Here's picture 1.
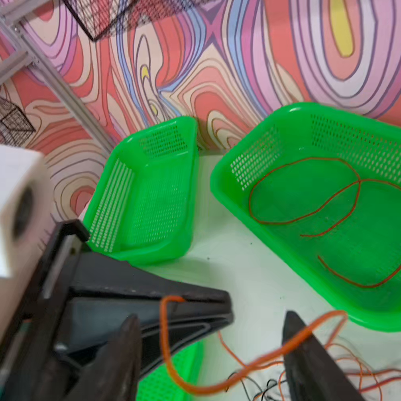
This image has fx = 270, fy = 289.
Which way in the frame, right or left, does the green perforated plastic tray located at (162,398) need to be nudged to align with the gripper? right
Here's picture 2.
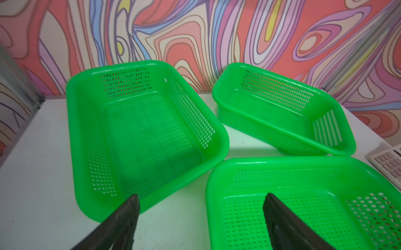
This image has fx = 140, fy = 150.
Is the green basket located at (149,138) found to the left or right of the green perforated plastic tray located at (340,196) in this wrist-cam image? left
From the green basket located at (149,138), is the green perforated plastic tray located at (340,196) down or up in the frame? down
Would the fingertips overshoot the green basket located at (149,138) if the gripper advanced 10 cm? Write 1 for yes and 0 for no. 0
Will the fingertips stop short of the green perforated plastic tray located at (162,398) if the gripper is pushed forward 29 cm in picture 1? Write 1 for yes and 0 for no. 0
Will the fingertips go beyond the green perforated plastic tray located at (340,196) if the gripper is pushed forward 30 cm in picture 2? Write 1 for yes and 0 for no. 1
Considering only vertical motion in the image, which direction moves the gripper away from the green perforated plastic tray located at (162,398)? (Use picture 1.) up
